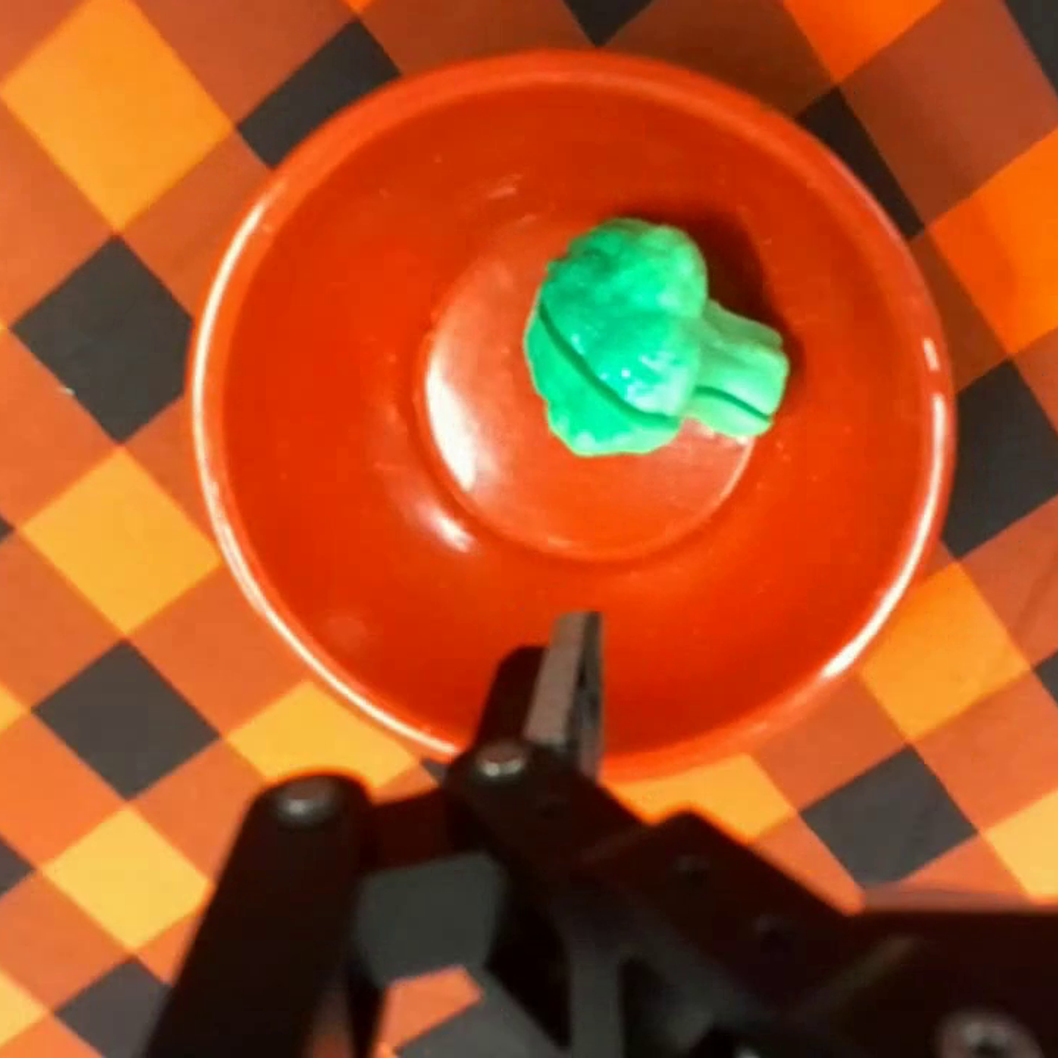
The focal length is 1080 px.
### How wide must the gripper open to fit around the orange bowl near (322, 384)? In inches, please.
Around 6.4in

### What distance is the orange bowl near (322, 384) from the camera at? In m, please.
Around 0.269m

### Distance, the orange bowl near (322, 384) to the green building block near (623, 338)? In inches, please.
Around 3.5in

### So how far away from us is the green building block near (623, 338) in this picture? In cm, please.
Around 22.4cm

